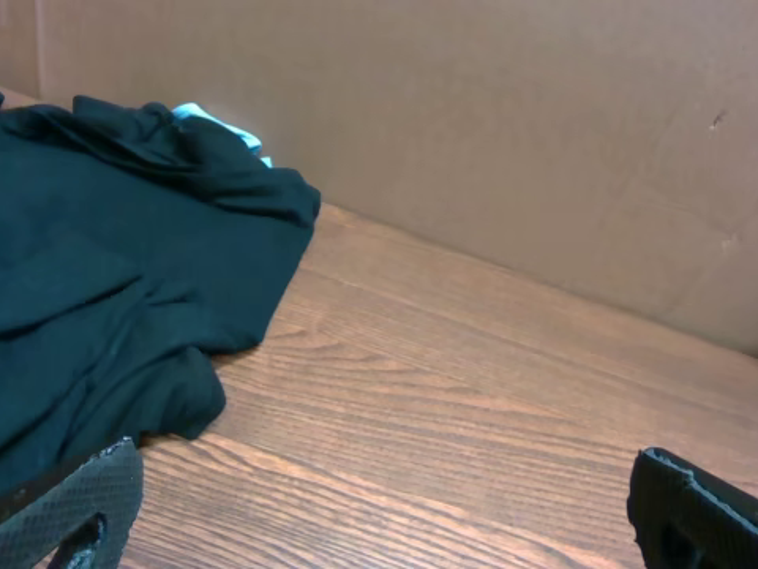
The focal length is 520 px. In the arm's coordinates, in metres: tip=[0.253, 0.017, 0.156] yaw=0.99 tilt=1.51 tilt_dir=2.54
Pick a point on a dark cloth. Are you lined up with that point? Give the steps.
Dark cloth: at (98, 234)
Going straight down, the gripper lands: below the image
Error right in the image ≈ -0.177 m
Error up in the image ≈ 0.281 m
Image right, in the arm's axes = (cos(yaw), sin(yaw)) = (cos(0.99), sin(0.99)) = (0.549, 0.836)
Image up, in the arm's axes = (-sin(yaw), cos(yaw)) = (-0.836, 0.549)
Move = error right * image right + error up * image up = -0.177 * (0.549, 0.836) + 0.281 * (-0.836, 0.549) = (-0.332, 0.006) m
New position = tip + move = (0.253, 0.017) + (-0.332, 0.006) = (-0.079, 0.023) m
Length of the move = sqrt((-0.332)^2 + 0.006^2) = 0.332 m
Lined up (within 0.02 m)? 0.332 >= 0.02, so no
